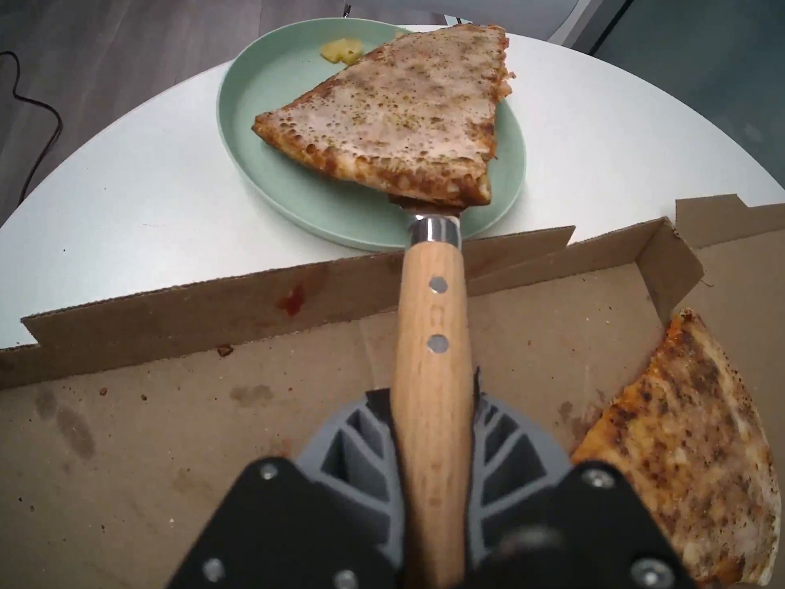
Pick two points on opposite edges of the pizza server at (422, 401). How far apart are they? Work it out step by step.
Actual size ≈ 2.1 cm
Edges: (390, 401), (474, 403)
Size in the image = sqrt((474 - 390)^2 + (403 - 401)^2) = 84 px
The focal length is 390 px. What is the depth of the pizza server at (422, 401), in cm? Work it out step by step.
Distance = focal length * actual size / size in the image = 390 * 2.1 / 84 = 9.8 cm
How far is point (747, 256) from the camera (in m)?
0.33
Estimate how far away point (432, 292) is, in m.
0.11
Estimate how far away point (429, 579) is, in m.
0.08
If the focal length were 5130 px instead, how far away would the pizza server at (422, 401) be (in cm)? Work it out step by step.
Distance = focal length * actual size / size in the image = 5130 * 2.1 / 84 = 128.2 cm
